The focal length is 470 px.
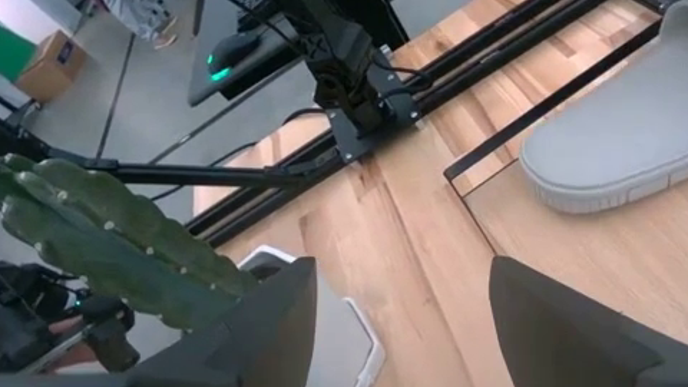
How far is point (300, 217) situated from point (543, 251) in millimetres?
433

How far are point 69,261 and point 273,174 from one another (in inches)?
16.32

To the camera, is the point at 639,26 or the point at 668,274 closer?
the point at 668,274

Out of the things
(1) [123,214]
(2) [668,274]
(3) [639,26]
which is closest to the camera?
(2) [668,274]

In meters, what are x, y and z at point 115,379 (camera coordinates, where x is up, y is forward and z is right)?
(-0.014, 0.035, -0.017)

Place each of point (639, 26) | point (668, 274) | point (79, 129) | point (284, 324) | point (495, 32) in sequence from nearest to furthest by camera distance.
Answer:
point (284, 324) < point (668, 274) < point (639, 26) < point (495, 32) < point (79, 129)

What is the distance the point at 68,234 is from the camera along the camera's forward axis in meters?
0.28

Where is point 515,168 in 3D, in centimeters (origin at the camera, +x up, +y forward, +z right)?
(1.9, 34.4, 12.9)

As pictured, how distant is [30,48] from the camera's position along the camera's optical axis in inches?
229.79

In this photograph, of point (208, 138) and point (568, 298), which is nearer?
point (568, 298)

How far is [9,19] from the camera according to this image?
5.67 m

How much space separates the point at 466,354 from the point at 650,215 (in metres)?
0.23

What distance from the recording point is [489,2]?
2.405 ft

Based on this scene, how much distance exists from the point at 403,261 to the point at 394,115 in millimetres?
225

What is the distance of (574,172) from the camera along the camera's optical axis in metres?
0.28

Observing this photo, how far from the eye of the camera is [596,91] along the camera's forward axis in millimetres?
303

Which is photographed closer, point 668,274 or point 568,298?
point 568,298

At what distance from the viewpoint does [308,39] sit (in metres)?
0.56

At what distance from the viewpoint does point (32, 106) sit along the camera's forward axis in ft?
19.31

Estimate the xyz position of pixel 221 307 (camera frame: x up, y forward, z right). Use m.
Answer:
(-0.087, 0.359, -0.093)

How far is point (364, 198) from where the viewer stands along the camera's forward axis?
0.63 metres

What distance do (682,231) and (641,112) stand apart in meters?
0.08

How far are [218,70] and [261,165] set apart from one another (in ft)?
0.91
